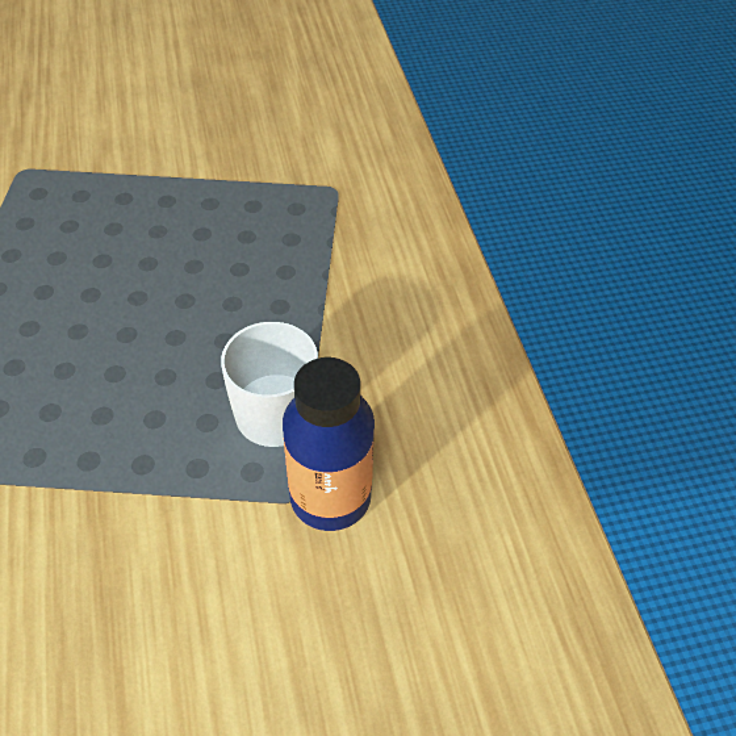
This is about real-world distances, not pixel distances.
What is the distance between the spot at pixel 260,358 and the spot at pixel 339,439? 11.6 cm
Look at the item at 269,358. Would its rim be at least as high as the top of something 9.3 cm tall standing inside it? no
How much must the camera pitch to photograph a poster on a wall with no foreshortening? 53 deg
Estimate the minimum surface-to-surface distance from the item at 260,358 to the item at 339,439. 1.5 cm
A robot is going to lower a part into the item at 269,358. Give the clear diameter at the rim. 4.8 cm
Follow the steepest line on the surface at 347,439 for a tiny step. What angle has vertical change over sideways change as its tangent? 66 deg
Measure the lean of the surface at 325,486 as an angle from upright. 0 deg
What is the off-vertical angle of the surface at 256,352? 2 deg
